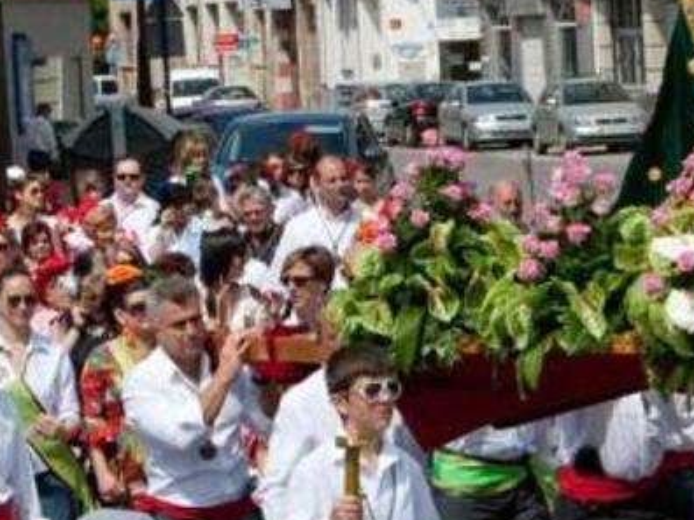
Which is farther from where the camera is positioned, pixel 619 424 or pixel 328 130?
pixel 328 130

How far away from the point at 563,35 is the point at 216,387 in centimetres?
6298

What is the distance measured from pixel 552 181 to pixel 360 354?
1.04 meters

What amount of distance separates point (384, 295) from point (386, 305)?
33 millimetres

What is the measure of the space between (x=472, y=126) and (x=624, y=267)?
163 ft

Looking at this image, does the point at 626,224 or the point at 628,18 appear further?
the point at 628,18

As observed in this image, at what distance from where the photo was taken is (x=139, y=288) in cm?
1429

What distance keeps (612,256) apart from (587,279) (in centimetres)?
11

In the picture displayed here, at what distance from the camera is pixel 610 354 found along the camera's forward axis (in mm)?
10561

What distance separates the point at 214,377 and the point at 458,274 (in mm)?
1269

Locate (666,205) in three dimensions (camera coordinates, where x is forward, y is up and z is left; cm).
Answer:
(1070, 17, -97)

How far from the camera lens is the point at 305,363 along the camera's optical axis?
453 inches

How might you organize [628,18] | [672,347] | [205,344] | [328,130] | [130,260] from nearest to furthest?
[672,347], [205,344], [130,260], [328,130], [628,18]

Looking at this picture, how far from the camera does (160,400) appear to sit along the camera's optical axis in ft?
39.0

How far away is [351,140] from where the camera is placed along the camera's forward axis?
33476mm

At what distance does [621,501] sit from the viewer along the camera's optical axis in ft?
39.4

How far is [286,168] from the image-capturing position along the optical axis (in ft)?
73.2

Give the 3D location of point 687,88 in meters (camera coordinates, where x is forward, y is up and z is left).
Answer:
(19.27, 0.94, -1.87)

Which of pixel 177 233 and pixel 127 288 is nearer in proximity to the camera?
pixel 127 288

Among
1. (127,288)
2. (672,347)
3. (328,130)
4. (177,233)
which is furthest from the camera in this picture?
(328,130)

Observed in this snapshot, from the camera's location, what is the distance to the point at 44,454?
46.8 feet

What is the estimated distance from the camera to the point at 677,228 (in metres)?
10.4

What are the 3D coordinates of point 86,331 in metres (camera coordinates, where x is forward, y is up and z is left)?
(15.92, -0.32, 1.17)
